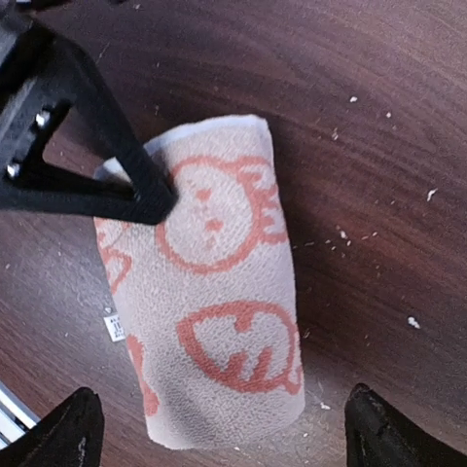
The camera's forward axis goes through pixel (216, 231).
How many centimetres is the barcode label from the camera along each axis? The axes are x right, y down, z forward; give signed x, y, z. (-6.0, 5.5, 17.6)
